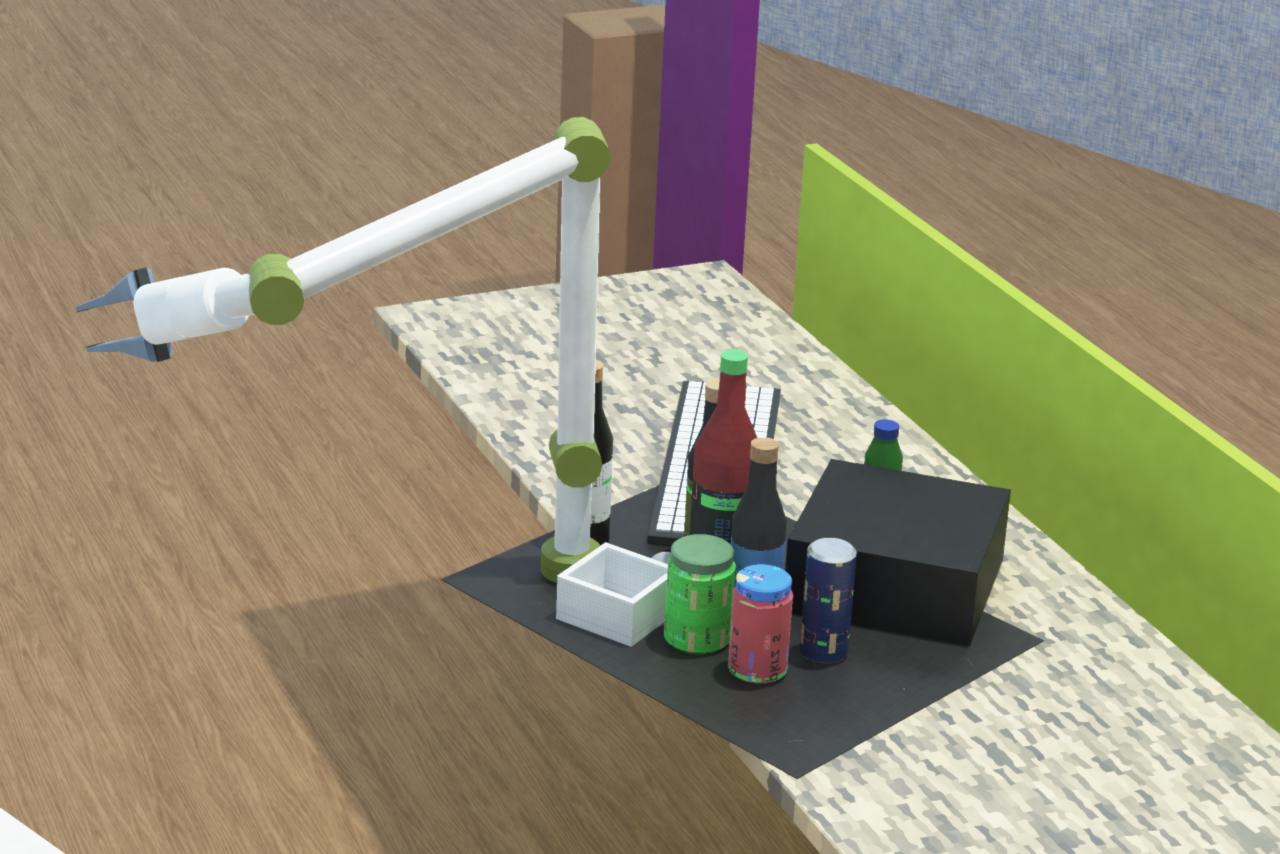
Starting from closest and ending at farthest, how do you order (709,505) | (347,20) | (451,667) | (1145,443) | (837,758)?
(837,758) < (709,505) < (1145,443) < (451,667) < (347,20)

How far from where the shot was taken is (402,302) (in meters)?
5.38

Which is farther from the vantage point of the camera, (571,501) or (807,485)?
(807,485)

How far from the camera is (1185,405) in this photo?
510.1 centimetres

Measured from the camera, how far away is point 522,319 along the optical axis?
3.77 meters

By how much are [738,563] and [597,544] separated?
0.707 ft

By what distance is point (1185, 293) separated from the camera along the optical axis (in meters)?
5.59

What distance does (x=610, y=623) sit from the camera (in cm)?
299.1

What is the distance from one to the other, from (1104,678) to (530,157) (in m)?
0.85

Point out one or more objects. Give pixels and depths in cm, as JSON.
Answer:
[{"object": "bin", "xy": [613, 594], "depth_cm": 297.7}, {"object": "jar", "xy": [699, 594], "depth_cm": 293.7}]

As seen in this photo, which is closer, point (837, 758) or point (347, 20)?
point (837, 758)

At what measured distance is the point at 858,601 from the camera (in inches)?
119.50

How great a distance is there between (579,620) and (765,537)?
23.5 cm

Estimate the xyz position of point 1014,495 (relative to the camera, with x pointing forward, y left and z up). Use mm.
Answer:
(3573, -494, -90)

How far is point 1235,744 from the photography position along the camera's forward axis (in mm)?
2861

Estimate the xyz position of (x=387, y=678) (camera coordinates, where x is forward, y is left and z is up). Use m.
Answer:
(4.110, 0.383, -0.382)

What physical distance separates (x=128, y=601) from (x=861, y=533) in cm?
163.7

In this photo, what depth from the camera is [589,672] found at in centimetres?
415.0
